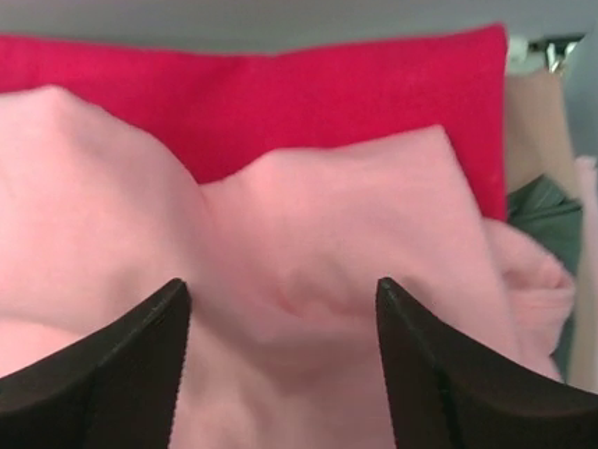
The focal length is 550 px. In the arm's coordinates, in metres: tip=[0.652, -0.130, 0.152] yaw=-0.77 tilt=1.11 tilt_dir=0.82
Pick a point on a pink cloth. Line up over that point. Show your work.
Pink cloth: at (17, 216)
Spot straight below the gripper: (287, 301)
Gap right in the image ≈ -0.082 m
Gap up in the image ≈ 0.026 m
Image right, in the arm's axes = (cos(yaw), sin(yaw)) = (cos(-0.77), sin(-0.77)) = (0.718, -0.696)
Image up, in the arm's axes = (-sin(yaw), cos(yaw)) = (0.696, 0.718)
Move = gap right × image right + gap up × image up = -0.082 × (0.718, -0.696) + 0.026 × (0.696, 0.718) = (-0.041, 0.076) m
Goal = tip + move = (0.652, -0.130) + (-0.041, 0.076) = (0.611, -0.054) m
Length of the move = √((-0.041)² + 0.076²) = 0.086 m
Lined up already (within 0.02 m)? 0.086 ≥ 0.02, so no
